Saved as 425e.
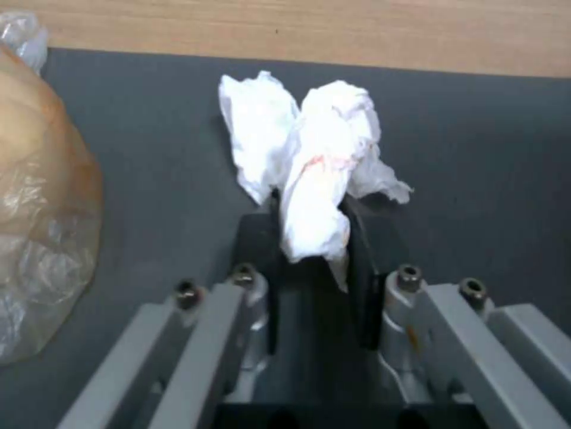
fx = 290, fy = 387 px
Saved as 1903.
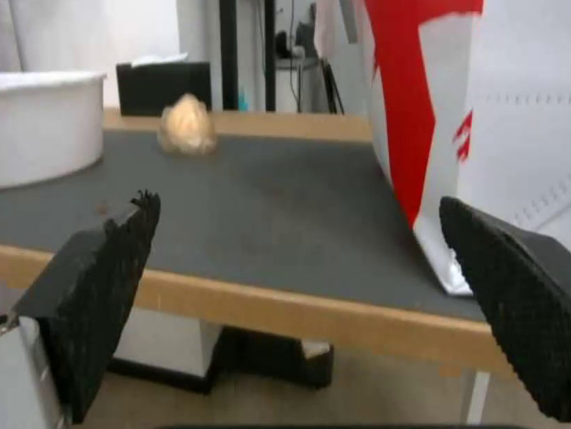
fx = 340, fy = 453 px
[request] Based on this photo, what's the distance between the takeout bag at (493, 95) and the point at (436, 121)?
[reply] About 3.5 centimetres
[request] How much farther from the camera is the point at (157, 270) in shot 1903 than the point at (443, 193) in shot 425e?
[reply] 13.7 centimetres
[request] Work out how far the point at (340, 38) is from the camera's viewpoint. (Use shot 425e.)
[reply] About 20.2 centimetres
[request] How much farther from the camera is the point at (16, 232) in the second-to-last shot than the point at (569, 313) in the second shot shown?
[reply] 2.8 centimetres
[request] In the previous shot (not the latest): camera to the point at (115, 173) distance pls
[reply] About 12.4 centimetres
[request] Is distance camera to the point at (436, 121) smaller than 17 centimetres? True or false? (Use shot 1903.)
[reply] False
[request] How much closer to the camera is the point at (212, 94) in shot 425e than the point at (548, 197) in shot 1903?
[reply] 6.6 centimetres
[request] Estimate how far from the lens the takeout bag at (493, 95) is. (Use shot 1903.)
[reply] About 21.3 centimetres
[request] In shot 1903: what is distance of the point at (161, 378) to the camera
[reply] About 123.0 centimetres
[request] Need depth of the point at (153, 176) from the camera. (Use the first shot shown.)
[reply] About 12.5 centimetres
